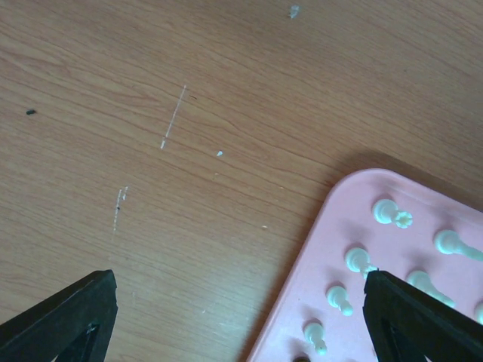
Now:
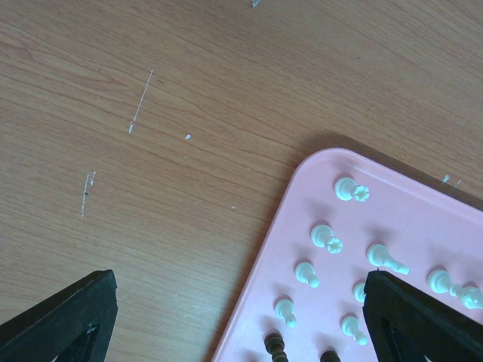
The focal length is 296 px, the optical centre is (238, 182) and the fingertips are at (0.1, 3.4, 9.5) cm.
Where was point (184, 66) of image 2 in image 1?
[217, 81]
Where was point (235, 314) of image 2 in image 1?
[263, 335]
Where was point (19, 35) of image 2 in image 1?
[59, 53]
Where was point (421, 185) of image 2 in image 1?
[472, 210]
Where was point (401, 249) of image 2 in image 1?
[445, 278]
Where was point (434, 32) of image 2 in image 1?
out of view
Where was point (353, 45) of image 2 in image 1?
[399, 57]
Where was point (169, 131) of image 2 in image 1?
[200, 147]
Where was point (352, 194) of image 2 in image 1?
[393, 219]
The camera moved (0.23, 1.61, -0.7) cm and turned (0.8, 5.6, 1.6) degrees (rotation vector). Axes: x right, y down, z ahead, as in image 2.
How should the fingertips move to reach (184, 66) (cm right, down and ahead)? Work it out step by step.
Same point in image 1: (217, 81)
Lens distortion: small
With the camera's turn undone = (217, 81) rotated by (-0.8, -5.6, -1.6) degrees = (185, 85)
Disparity in y = 85 − 66 = 19 px
Pixels from centre = 85 − 182 = -97 px
Depth = (focal length × move down − pixels from centre × move ahead) ÷ disparity = (296 × 1.61 − (-97) × (-0.7)) ÷ 19 = (476.56 − 67.9) ÷ 19 = 408.66 ÷ 19 = 21.5 cm
Right of the camera = (x − centre x) × depth ÷ focal length = (184 − 238) × 21.5 ÷ 296 = -3.9 cm
Down from the camera = (y − centre y) × depth ÷ focal length = (66 − 182) × 21.5 ÷ 296 = -8.4 cm
Offset = (right, down, depth) − fingertips = (-3.9, -8.4, 21.5) − (0.1, 3.4, 9.5) = (-4.0, -11.8, 12.0) cm
Between the fingers? no
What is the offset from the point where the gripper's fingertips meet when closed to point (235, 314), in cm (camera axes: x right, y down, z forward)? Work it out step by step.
Same point in image 1: (263, 335)
Lens distortion: small
With the camera's turn undone = (263, 335) rotated by (-0.8, -5.6, -1.6) degrees = (238, 339)
Disparity in y = 339 − 314 = 25 px
Pixels from centre = 339 − 182 = 157 px
Depth = (focal length × move down − pixels from centre × move ahead) ÷ disparity = (296 × 1.61 − 157 × (-0.7)) ÷ 25 = (476.56 − (-109.9)) ÷ 25 = 586.46 ÷ 25 = 23.5 cm
Right of the camera = (x − centre x) × depth ÷ focal length = (235 − 238) × 23.5 ÷ 296 = -0.2 cm
Down from the camera = (y − centre y) × depth ÷ focal length = (314 − 182) × 23.5 ÷ 296 = 10.5 cm
Offset = (right, down, depth) − fingertips = (-0.2, 10.5, 23.5) − (0.1, 3.4, 9.5) = (-0.3, 7.1, 14.0) cm
Between the fingers? no
